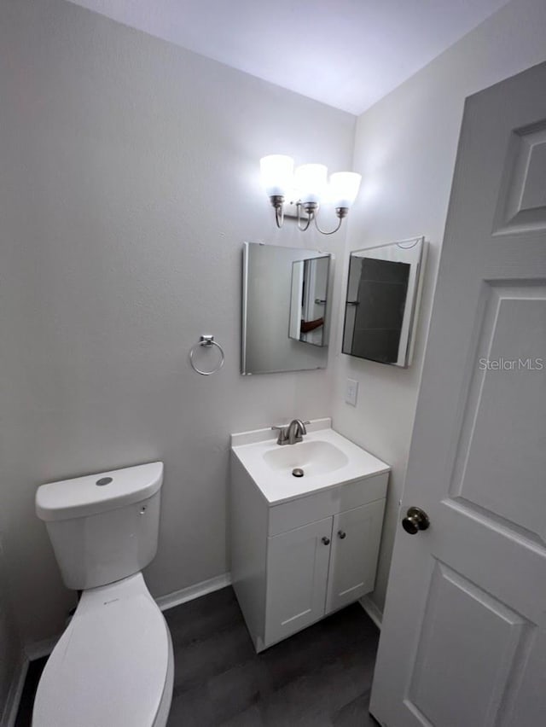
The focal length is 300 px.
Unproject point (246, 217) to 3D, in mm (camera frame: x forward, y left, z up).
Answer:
(1312, 118, 644)

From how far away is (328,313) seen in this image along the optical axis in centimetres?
158

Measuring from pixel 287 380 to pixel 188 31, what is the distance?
4.61 feet

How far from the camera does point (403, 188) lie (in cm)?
123

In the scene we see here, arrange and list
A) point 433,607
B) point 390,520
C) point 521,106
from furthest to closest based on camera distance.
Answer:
point 390,520 > point 433,607 > point 521,106

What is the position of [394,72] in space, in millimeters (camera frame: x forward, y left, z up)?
(1161, -473, 1134)

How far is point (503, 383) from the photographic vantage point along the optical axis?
692 millimetres

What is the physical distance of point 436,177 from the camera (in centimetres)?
110

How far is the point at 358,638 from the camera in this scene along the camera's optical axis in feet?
4.66

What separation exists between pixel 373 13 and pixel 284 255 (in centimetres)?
80

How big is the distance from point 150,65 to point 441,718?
2.32 meters

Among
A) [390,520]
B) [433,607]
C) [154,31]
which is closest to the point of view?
[433,607]

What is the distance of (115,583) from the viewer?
1.17 meters

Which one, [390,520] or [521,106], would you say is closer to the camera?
[521,106]

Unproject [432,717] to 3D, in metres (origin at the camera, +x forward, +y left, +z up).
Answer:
(0.90, -0.48, -1.07)

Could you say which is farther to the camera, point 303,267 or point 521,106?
point 303,267

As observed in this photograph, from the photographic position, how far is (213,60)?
3.78 ft

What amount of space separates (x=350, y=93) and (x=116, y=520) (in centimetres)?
200

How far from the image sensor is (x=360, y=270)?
54.9 inches

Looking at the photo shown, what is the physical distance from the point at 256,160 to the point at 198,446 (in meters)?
1.31

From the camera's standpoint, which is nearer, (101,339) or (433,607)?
(433,607)

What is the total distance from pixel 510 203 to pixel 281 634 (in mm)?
1697

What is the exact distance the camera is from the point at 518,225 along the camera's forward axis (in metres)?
0.65
